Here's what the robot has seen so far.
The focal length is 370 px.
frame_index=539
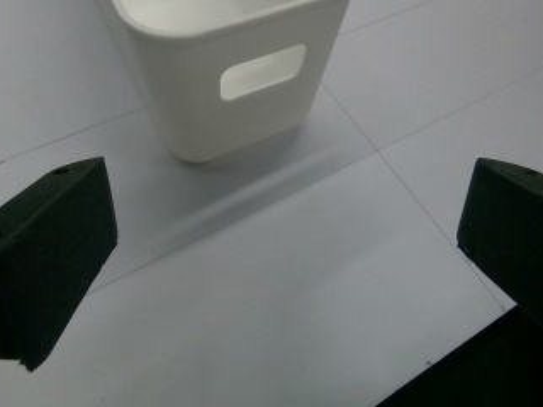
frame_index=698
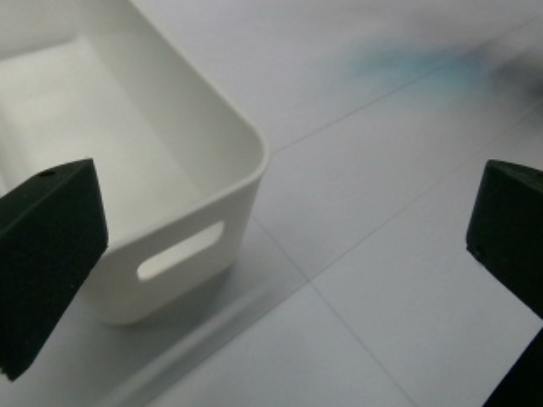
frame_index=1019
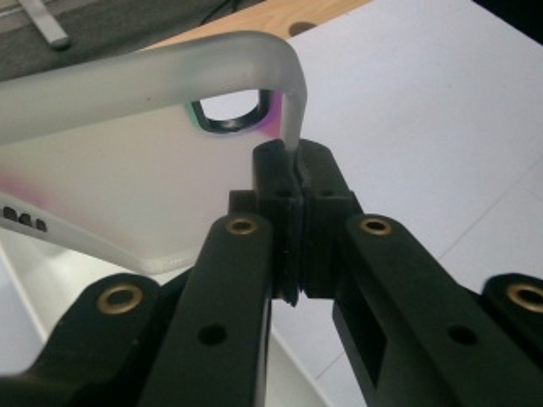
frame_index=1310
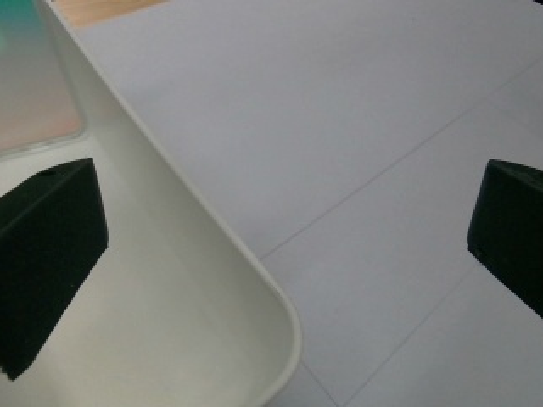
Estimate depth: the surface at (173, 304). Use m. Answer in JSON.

{"estimate_m": 0.212}

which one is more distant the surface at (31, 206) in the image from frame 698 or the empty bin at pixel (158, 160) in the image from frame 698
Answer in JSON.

{"estimate": "empty bin at pixel (158, 160) in the image from frame 698"}

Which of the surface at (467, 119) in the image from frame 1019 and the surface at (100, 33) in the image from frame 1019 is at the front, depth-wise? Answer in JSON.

{"estimate": "surface at (467, 119) in the image from frame 1019"}

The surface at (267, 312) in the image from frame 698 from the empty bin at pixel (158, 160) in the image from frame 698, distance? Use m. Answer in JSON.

{"estimate_m": 0.129}

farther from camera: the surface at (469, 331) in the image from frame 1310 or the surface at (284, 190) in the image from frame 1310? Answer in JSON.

{"estimate": "surface at (284, 190) in the image from frame 1310"}

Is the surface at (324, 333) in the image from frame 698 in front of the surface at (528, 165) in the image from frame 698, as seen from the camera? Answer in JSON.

{"estimate": true}

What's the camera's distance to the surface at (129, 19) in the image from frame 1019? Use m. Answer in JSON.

{"estimate_m": 1.446}

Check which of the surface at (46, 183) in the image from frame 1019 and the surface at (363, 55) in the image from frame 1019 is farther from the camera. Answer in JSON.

{"estimate": "surface at (363, 55) in the image from frame 1019"}

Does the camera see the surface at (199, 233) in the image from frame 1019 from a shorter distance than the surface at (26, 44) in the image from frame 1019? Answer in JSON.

{"estimate": true}

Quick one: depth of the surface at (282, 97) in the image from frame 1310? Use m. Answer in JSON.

{"estimate_m": 0.329}

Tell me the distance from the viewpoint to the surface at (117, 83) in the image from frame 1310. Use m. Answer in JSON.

{"estimate_m": 0.317}

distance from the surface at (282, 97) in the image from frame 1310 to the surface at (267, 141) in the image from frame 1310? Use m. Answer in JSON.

{"estimate_m": 0.057}

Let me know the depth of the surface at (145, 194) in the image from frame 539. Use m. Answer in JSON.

{"estimate_m": 0.197}

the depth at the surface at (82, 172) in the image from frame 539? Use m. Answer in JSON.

{"estimate_m": 0.078}

